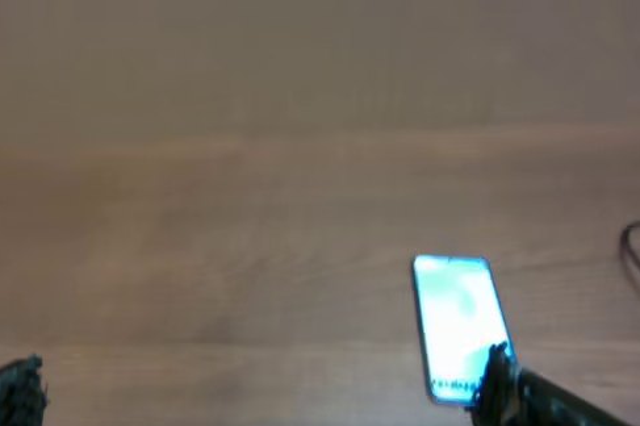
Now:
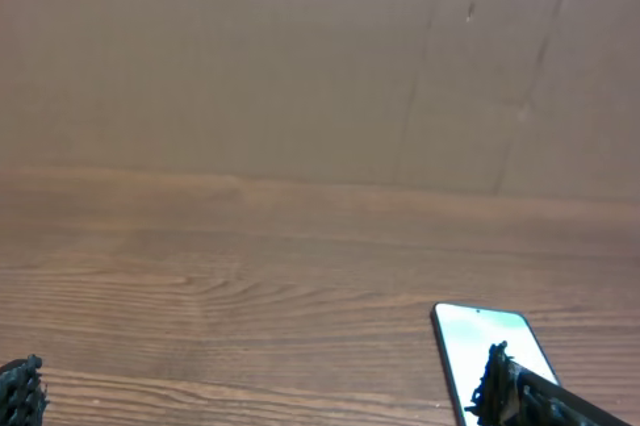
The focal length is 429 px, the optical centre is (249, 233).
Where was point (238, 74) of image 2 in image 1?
[227, 44]
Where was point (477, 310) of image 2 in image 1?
[448, 261]
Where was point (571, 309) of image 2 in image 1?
[529, 249]
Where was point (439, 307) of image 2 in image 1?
[417, 261]
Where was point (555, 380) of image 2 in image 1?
[502, 318]
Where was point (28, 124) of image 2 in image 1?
[39, 112]
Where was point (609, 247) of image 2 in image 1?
[576, 178]
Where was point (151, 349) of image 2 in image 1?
[191, 324]
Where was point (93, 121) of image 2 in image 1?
[99, 103]
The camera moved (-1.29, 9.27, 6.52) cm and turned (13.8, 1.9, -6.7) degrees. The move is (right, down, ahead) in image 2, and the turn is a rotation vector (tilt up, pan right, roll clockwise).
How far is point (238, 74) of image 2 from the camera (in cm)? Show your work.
Same point in image 1: (227, 44)
Lens distortion: small
With the camera's turn undone = (227, 44) rotated by (-13.8, -1.9, 6.7) degrees = (230, 155)
Disparity in y = 155 − 74 = 81 px
Pixels from centre = 155 − 233 = -78 px
Depth = (focal length × move down − pixels from centre × move ahead) ÷ disparity = (429 × 9.27 − (-78) × 6.52) ÷ 81 = (3976.83 − (-508.56)) ÷ 81 = 4485.39 ÷ 81 = 55.4 cm
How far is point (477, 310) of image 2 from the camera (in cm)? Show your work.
Same point in image 1: (448, 261)
Lens distortion: small
With the camera's turn undone = (448, 261) rotated by (-13.8, -1.9, 6.7) degrees = (430, 391)
Disparity in y = 391 − 310 = 81 px
Pixels from centre = 391 − 233 = 158 px
Depth = (focal length × move down − pixels from centre × move ahead) ÷ disparity = (429 × 9.27 − 158 × 6.52) ÷ 81 = (3976.83 − 1030.16) ÷ 81 = 2946.67 ÷ 81 = 36.4 cm
